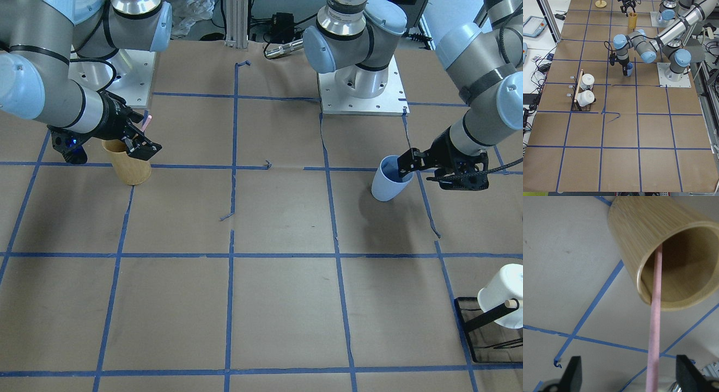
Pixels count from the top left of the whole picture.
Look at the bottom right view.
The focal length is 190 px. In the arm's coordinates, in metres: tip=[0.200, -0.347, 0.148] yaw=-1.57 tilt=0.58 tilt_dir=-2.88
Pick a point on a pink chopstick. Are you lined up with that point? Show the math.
Pink chopstick: at (656, 318)
Going straight down, the gripper lands at: (603, 269)
Gap right in the picture ≈ 0.021 m
Gap up in the picture ≈ 0.044 m (as if seen from straight overhead; perspective puts the point's pixel below the landing spot)
Picture right, in the arm's axes = (cos(yaw), sin(yaw)) = (cos(-1.57), sin(-1.57)) = (0.001, -1.000)
Picture up, in the arm's axes = (-sin(yaw), cos(yaw)) = (1.000, 0.001)
Move = gap right · picture right + gap up · picture up = 0.021 · (0.001, -1.000) + 0.044 · (1.000, 0.001) = (0.044, -0.021) m
Goal = tip + move = (0.200, -0.347) + (0.044, -0.021) = (0.244, -0.368) m
Length of the move = √(0.044² + (-0.021)²) = 0.049 m
Lined up (within 0.02 m)? 0.049 ≥ 0.02, so no
